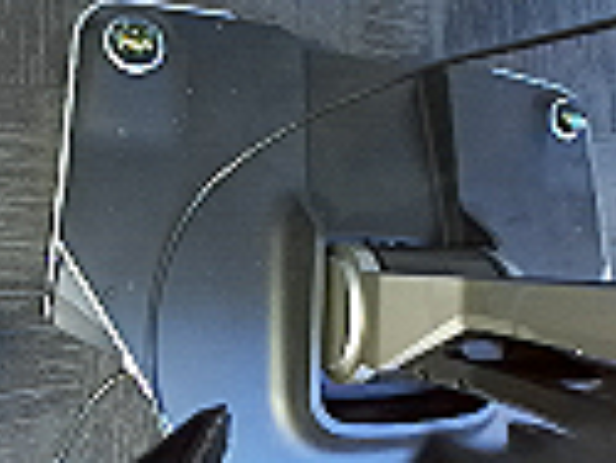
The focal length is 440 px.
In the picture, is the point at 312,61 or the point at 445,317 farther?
the point at 312,61

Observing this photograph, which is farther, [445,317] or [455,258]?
[455,258]

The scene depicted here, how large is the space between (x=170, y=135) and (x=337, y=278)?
20.8 cm

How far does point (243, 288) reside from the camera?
0.413 meters

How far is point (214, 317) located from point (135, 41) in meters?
0.270

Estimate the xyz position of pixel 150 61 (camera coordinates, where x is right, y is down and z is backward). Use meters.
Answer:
(-0.150, -0.162, -0.417)

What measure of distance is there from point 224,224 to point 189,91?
5.40 inches

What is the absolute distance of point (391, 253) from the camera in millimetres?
393

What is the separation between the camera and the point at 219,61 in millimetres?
452

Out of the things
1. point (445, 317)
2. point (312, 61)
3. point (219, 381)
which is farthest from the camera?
point (312, 61)

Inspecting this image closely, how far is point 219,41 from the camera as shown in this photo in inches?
17.96

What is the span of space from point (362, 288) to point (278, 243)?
108 mm

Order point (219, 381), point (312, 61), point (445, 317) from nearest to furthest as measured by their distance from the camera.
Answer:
1. point (445, 317)
2. point (219, 381)
3. point (312, 61)

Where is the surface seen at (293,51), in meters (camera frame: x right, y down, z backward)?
(-0.017, -0.196, -0.487)

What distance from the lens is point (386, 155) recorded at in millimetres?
545

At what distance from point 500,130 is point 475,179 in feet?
0.274

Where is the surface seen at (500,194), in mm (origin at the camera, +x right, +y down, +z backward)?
(234, -45, -554)

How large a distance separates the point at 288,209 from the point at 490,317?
0.233 metres

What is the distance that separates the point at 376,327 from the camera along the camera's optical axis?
0.338m

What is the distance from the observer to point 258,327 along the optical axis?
0.410 m

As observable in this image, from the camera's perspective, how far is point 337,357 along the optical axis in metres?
0.376

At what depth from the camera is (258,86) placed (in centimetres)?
46.4
